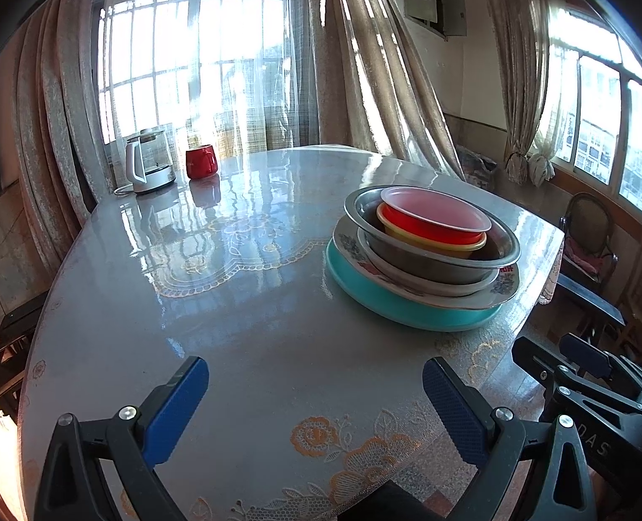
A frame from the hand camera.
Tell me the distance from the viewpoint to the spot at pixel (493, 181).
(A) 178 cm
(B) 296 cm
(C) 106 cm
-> A
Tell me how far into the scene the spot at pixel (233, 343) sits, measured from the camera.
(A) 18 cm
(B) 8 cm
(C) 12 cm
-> A
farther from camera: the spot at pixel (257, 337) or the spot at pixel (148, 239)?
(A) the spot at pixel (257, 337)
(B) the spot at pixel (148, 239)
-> B
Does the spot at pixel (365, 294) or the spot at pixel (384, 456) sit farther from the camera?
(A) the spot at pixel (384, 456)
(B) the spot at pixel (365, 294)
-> B
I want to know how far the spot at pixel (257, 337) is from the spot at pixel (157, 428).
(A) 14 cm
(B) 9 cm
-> A
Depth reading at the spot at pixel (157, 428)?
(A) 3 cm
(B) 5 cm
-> B
